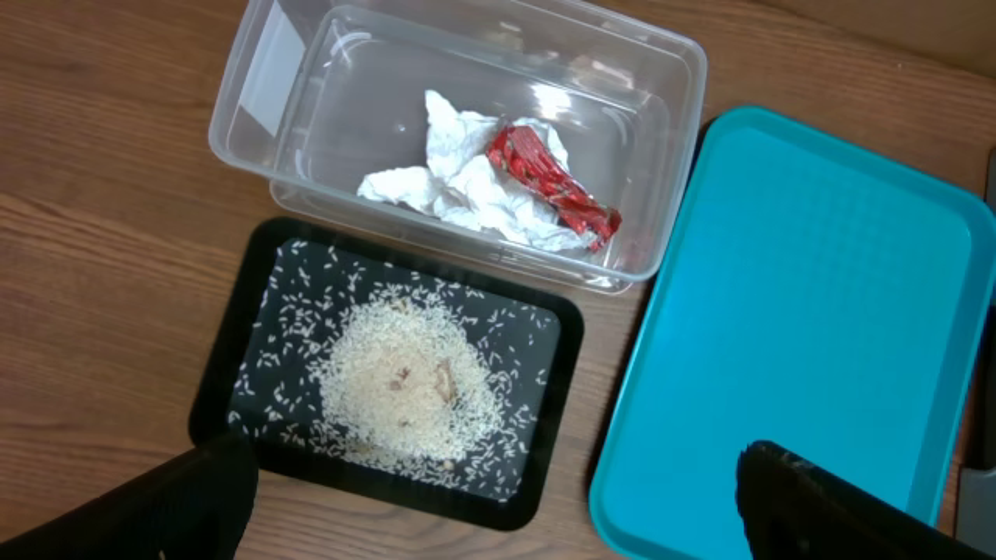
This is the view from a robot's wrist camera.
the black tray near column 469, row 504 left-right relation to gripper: left
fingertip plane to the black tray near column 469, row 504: 0.22 m
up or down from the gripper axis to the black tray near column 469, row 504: down
